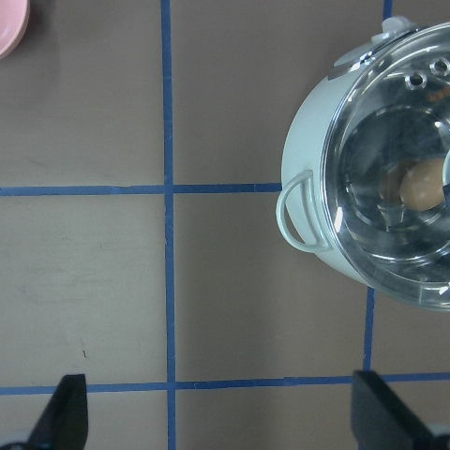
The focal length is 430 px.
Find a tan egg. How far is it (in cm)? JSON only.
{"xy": [421, 194], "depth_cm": 42.6}
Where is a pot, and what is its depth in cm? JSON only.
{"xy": [380, 166], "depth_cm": 45.2}
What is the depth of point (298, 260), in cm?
51.4
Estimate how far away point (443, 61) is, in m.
0.387
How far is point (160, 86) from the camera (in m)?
0.480
